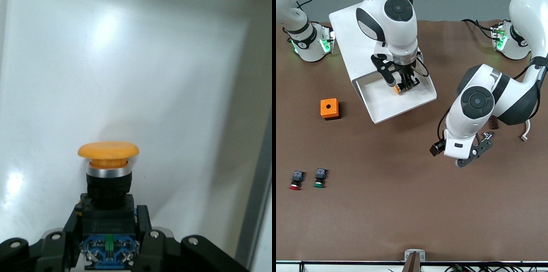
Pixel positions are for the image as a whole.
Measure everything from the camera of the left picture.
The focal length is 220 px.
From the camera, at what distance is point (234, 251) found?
0.221 m

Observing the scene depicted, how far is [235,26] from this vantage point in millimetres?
186

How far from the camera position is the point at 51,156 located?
0.652ft

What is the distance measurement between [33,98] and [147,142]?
0.360ft

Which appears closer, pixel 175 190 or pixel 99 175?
pixel 99 175

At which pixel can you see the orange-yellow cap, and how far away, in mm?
[109,150], 140 mm

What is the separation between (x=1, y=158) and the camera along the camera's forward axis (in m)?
0.197

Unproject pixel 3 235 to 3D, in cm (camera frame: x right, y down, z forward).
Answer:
(-13.1, 9.8, 20.9)

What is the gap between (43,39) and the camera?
0.182 m

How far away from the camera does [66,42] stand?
183 millimetres

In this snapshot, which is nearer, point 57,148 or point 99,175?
point 99,175

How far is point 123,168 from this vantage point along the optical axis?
141 mm

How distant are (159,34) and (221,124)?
0.095m

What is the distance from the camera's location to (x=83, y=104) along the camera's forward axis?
0.630ft

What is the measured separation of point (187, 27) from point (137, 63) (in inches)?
1.99

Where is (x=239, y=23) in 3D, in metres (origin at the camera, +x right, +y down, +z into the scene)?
(0.086, -0.093, 0.186)

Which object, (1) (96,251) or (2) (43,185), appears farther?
(2) (43,185)

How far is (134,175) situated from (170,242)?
9.3 centimetres
